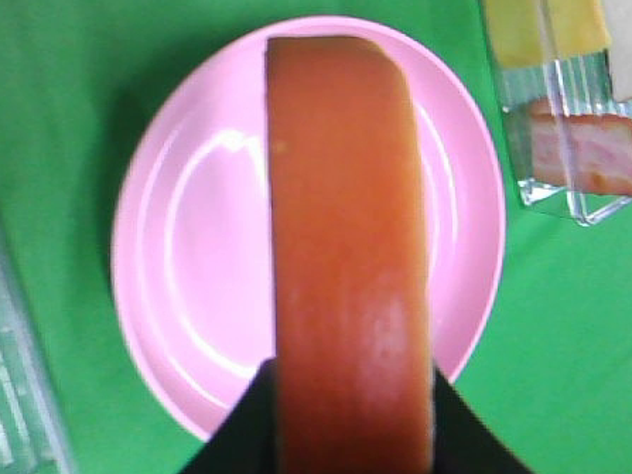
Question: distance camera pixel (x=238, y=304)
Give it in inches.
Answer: 12.7 inches

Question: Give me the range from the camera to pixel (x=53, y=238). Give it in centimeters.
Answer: 28.3 centimeters

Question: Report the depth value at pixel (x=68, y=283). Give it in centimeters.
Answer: 28.7 centimeters

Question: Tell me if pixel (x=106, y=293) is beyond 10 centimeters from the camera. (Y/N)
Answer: Y

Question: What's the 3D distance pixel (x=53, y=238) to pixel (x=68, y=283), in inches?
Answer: 0.8 inches

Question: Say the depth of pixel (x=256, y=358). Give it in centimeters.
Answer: 32.8 centimeters

